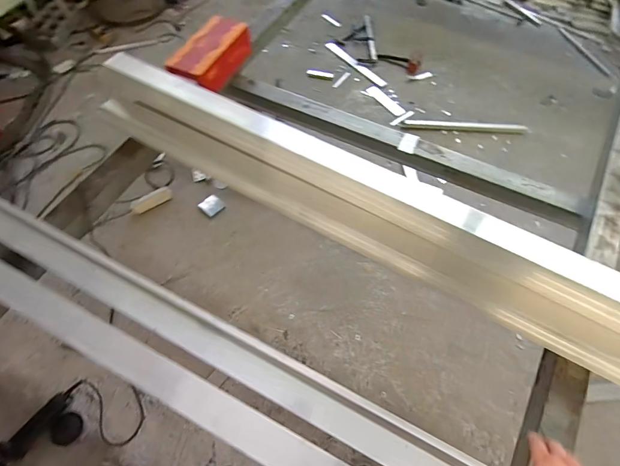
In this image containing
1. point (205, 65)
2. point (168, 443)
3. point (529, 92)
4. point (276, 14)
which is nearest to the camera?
point (168, 443)

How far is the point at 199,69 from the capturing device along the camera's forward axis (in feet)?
4.086

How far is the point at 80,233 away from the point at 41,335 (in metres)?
0.431

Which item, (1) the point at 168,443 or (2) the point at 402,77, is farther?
(2) the point at 402,77

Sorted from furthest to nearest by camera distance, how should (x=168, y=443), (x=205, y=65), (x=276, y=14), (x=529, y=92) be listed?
1. (x=529, y=92)
2. (x=276, y=14)
3. (x=205, y=65)
4. (x=168, y=443)

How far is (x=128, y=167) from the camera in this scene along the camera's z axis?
1.206 m

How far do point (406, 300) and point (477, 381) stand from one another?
1.197 feet

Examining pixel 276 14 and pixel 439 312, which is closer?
pixel 439 312

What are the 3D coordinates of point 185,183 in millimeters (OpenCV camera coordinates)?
(-589, -234, 1658)

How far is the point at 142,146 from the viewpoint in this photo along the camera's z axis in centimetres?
123.3

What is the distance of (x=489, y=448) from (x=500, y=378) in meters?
0.230

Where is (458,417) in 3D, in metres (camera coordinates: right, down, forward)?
(0.507, 0.629, 1.195)

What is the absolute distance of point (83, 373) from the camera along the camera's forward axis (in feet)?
4.142

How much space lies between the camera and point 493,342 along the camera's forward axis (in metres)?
1.282

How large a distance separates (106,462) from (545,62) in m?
2.949

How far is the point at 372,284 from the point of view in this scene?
1.405m

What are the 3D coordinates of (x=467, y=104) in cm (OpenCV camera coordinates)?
(88.3, -72.2, 196.4)

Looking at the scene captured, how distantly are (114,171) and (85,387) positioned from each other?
752 millimetres

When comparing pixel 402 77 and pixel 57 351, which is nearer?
pixel 57 351

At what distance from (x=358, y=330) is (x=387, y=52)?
174.7 cm

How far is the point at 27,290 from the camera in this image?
1092mm

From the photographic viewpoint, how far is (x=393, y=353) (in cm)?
125.8

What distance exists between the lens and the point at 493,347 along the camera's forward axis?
1275 mm
